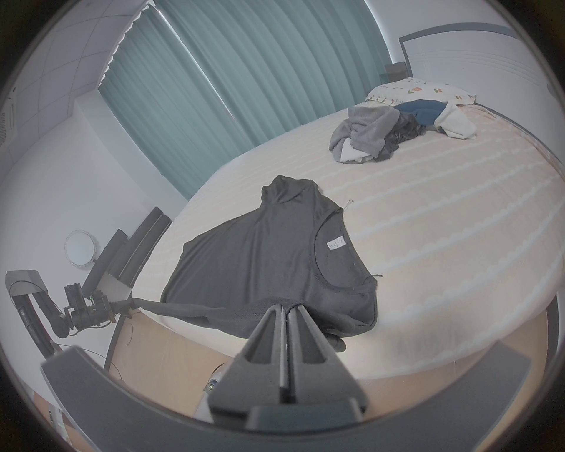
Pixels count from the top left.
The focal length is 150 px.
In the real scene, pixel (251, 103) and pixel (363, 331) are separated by 185.8 centimeters, point to point.
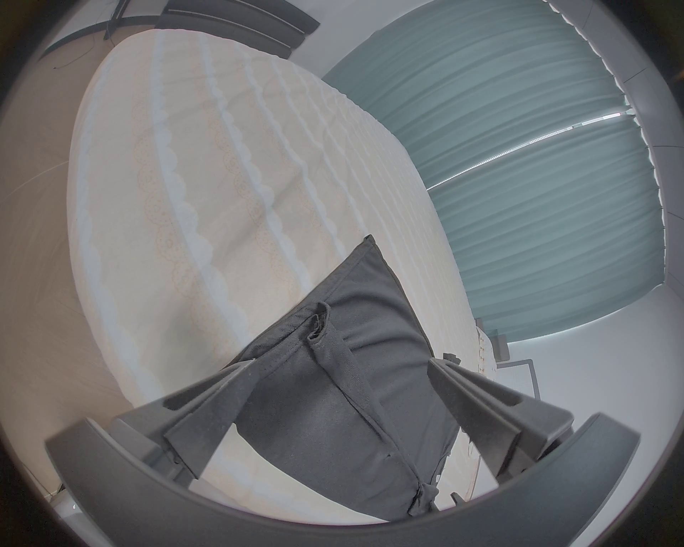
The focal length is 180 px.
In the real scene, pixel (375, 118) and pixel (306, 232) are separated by 186.2 centimeters, point to point.
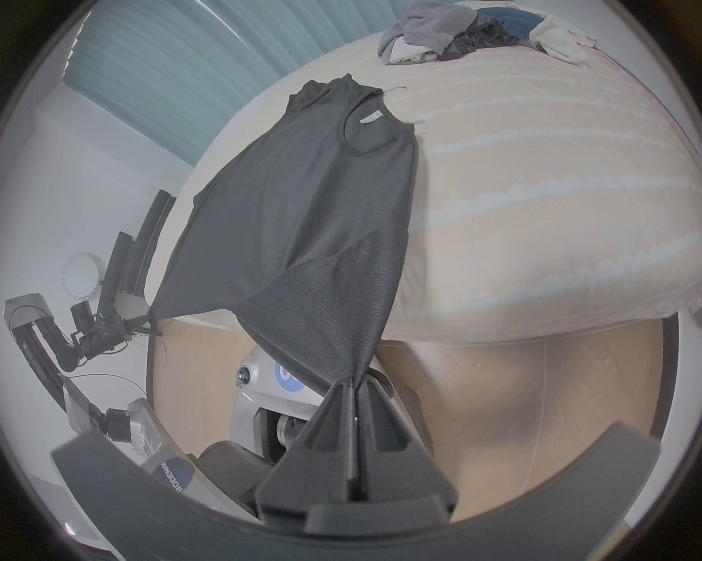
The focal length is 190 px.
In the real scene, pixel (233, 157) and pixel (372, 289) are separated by 61.9 centimeters, point to point.
